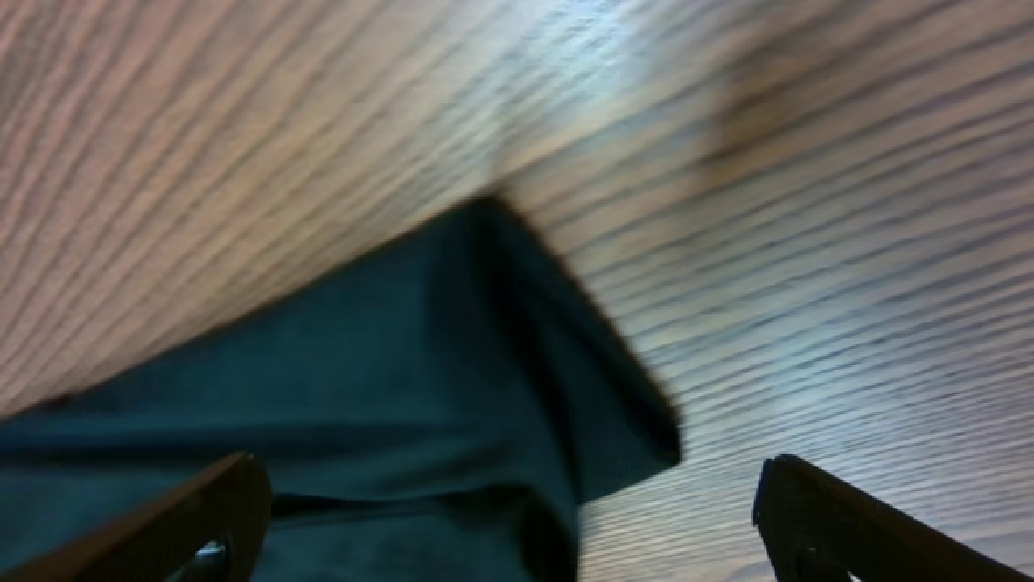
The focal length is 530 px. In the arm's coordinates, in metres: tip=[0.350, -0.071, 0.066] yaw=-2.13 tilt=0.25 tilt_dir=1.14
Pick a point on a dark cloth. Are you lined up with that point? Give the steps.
Dark cloth: pixel (432, 390)
Where the gripper would land: (573, 299)
Offset right in the picture ≈ -0.047 m
Offset up in the picture ≈ -0.041 m
Picture right, in the arm's axes = (cos(yaw), sin(yaw)) = (cos(-2.13), sin(-2.13)) = (-0.531, -0.848)
Picture up, in the arm's axes = (-sin(yaw), cos(yaw)) = (0.848, -0.531)
Move = offset right × picture right + offset up × picture up = -0.047 × (-0.531, -0.848) + (-0.041) × (0.848, -0.531) = (-0.010, 0.062) m
Target = tip + move = (0.350, -0.071) + (-0.010, 0.062) = (0.340, -0.009) m
Distance to move = √((-0.010)² + 0.062²) = 0.063 m
Lined up (within 0.02 m)? 0.063 ≥ 0.02, so no
